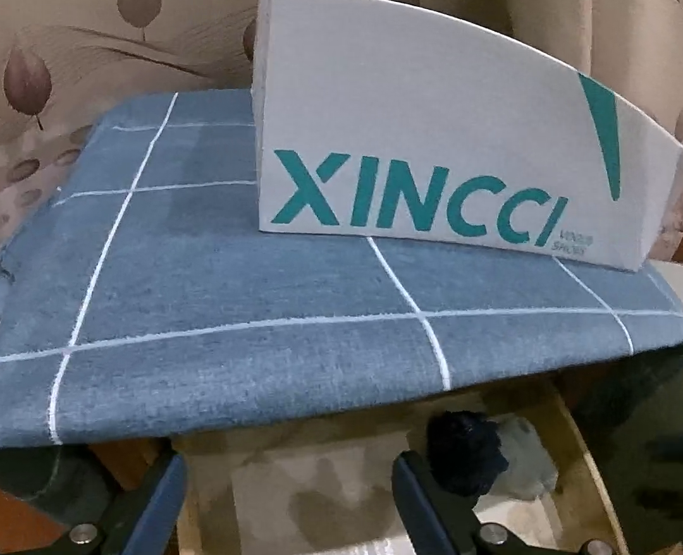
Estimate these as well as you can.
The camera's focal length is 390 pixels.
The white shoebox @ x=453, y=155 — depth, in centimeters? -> Approximately 18 centimeters
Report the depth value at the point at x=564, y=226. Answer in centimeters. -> Approximately 22 centimeters
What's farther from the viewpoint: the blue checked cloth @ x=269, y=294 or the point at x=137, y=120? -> The point at x=137, y=120
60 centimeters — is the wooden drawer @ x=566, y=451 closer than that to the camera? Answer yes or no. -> Yes
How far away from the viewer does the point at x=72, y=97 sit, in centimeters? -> Approximately 36 centimeters
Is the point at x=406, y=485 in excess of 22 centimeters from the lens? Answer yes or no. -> No
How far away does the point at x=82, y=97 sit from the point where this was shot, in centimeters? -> Approximately 37 centimeters
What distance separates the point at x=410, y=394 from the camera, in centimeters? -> Approximately 13 centimeters
